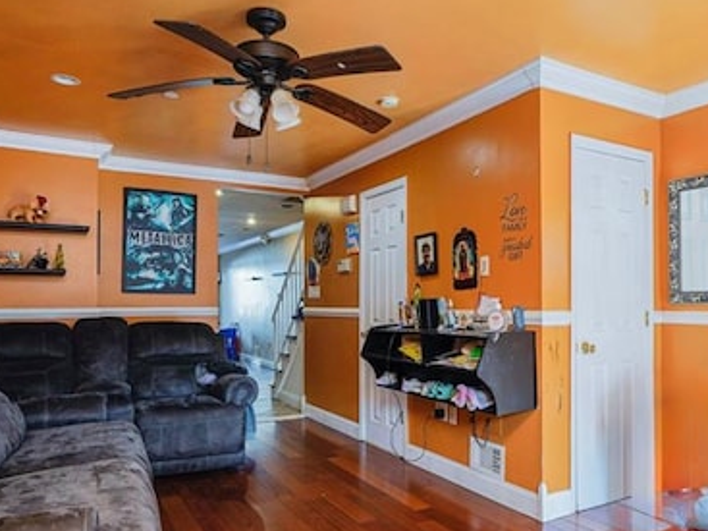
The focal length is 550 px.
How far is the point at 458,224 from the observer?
12.1ft

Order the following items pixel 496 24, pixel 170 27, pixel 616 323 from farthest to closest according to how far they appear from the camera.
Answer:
pixel 616 323 > pixel 496 24 > pixel 170 27

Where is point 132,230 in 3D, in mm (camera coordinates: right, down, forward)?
(-1997, -301, 5198)

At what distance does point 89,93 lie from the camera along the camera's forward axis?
361 centimetres

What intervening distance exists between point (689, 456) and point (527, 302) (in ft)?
4.79

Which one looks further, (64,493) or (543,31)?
(543,31)

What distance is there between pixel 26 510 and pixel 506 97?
10.2 feet

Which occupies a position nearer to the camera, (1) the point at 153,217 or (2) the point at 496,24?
(2) the point at 496,24

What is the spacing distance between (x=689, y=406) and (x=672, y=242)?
104 cm

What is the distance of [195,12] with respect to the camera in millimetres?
2592

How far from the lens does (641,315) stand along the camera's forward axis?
3.41 metres

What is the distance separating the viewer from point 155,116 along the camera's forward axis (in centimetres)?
402

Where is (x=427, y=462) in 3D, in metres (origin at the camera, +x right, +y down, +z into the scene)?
(0.54, 1.42, 3.87)

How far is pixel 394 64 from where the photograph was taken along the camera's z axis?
7.54 feet

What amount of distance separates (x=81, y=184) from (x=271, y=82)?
9.45 ft

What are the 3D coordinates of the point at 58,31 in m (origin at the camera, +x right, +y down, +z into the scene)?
(-1.40, -1.11, 2.81)

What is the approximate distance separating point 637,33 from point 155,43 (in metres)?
2.40

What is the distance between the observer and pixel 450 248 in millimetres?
3737

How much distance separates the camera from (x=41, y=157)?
4.60 meters

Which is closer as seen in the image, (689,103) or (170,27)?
(170,27)

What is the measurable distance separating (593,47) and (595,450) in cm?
228

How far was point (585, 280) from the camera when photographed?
3189mm

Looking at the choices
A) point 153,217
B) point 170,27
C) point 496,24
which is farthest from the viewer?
point 153,217
